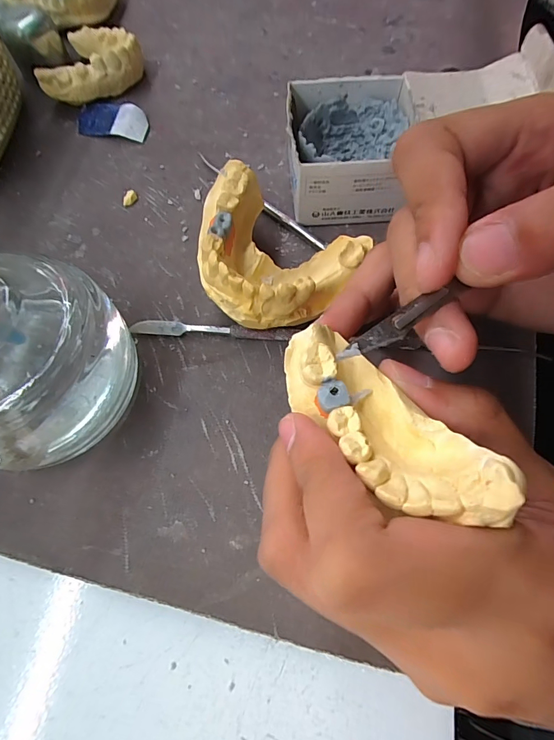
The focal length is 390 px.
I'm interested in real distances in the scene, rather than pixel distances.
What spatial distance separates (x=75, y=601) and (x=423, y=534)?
0.125 metres

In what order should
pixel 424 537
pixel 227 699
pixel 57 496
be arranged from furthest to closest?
1. pixel 57 496
2. pixel 227 699
3. pixel 424 537

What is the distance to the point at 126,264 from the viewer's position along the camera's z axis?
0.605 ft

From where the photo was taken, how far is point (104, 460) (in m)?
0.150

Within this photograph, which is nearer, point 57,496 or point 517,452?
point 517,452

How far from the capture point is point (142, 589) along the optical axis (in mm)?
128

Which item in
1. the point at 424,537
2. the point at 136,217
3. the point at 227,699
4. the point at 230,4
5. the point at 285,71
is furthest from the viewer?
the point at 230,4

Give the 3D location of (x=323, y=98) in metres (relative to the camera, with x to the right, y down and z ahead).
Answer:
(0.022, -0.130, 0.185)

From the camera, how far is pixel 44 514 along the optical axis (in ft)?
0.459

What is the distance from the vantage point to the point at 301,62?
0.237m

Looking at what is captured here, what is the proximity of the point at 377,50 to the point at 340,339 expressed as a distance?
0.232 m

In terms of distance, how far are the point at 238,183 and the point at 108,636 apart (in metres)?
0.174

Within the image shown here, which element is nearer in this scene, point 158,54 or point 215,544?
point 215,544

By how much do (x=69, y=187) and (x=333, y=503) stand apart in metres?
0.213

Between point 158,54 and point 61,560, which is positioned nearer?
point 61,560

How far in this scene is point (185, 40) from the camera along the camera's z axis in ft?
0.814

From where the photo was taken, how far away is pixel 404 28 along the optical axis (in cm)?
24.7

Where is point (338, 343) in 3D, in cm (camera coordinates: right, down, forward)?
(1.8, -0.8, 11.4)

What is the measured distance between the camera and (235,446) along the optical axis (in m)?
0.151

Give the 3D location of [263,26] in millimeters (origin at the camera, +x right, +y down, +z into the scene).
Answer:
(-9, -225, 253)

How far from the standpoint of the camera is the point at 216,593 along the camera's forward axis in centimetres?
12.9

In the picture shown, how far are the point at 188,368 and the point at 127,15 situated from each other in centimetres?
26.3

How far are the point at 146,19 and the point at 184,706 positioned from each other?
36.8 centimetres
